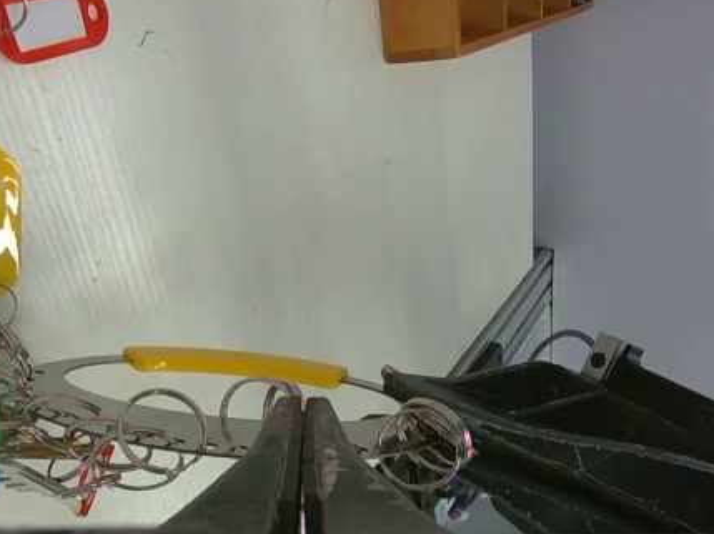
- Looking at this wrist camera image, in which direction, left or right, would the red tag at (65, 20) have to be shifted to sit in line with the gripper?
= right
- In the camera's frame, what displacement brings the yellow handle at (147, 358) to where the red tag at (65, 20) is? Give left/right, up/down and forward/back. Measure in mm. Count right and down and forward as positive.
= -31, -116, +7
